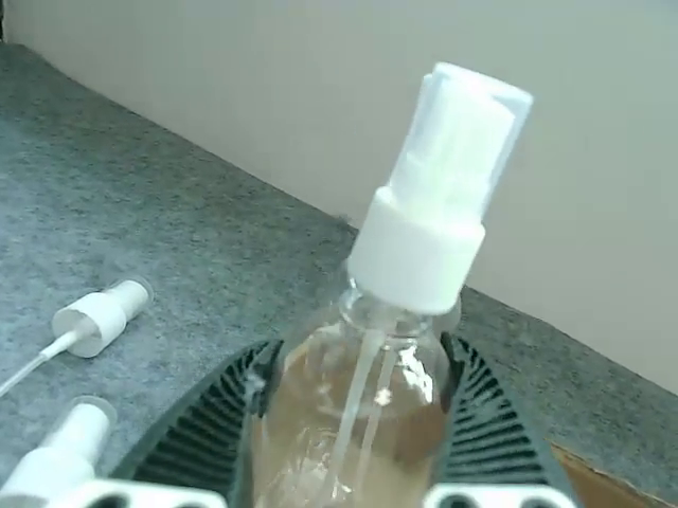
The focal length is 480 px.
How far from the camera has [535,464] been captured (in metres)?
0.081

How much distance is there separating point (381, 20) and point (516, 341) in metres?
0.232

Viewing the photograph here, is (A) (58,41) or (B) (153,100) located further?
(A) (58,41)

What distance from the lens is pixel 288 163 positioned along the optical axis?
1.298ft

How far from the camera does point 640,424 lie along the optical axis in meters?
0.265

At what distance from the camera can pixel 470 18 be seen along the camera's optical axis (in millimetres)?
300

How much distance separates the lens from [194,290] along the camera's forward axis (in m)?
0.255

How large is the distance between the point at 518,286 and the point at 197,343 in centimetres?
21.9

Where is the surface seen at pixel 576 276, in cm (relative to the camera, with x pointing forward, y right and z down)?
(31.3, 14.7, 1.4)

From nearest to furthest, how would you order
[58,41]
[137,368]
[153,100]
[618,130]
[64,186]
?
[137,368] → [618,130] → [64,186] → [153,100] → [58,41]

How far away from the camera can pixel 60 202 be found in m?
0.290

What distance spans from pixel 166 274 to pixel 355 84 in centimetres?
19.2

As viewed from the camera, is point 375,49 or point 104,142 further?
point 104,142

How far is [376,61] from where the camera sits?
33.7 cm

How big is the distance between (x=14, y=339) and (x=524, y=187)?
28.8cm

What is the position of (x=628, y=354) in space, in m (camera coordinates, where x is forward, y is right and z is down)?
(0.311, 0.180, 0.065)

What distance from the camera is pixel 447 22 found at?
307 millimetres

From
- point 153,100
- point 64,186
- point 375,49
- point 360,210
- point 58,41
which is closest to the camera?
point 64,186

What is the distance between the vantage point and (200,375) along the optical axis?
207mm

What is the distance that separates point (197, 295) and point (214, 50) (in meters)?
0.245

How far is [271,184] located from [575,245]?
0.242 m

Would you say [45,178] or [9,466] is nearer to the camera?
[9,466]

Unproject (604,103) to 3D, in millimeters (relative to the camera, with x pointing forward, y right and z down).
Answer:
(278, 147, -88)
